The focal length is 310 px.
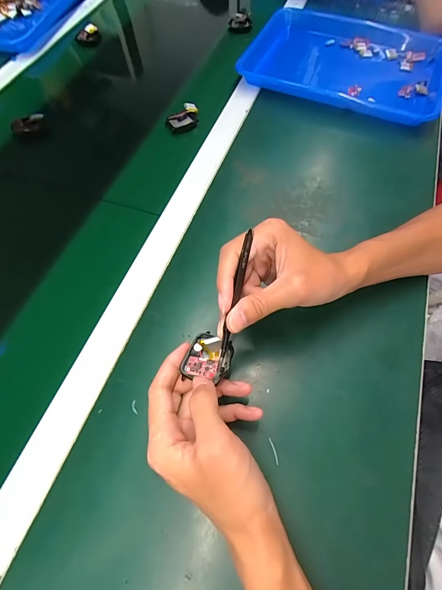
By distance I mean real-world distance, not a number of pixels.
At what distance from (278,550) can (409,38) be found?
75.2cm

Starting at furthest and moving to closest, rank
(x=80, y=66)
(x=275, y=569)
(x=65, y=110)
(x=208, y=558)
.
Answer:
1. (x=65, y=110)
2. (x=80, y=66)
3. (x=208, y=558)
4. (x=275, y=569)

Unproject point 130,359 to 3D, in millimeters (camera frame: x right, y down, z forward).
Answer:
(-93, 67, 325)

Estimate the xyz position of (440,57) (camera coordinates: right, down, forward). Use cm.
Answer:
(39.7, -42.9, 53.7)

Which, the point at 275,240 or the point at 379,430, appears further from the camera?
the point at 379,430

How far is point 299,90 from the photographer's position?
49.7 centimetres

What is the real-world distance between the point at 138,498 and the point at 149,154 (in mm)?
468

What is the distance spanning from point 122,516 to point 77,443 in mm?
74

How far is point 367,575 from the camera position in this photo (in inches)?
9.47

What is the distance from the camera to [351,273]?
272 mm

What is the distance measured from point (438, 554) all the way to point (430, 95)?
0.646m

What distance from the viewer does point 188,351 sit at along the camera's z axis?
274 mm

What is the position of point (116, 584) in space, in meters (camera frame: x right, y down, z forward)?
(-0.082, 0.227, 0.248)

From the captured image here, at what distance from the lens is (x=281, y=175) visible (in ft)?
1.431

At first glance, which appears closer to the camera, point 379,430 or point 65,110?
point 379,430

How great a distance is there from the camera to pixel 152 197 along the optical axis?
1.700 ft

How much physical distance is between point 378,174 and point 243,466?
1.392 ft

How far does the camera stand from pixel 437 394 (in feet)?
1.273

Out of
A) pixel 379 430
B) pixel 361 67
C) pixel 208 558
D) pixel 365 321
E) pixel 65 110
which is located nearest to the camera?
pixel 208 558

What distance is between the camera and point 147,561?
25.4 centimetres

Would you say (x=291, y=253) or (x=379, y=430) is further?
(x=379, y=430)

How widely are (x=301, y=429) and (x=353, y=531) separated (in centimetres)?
8.6

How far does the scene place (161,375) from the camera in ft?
0.833
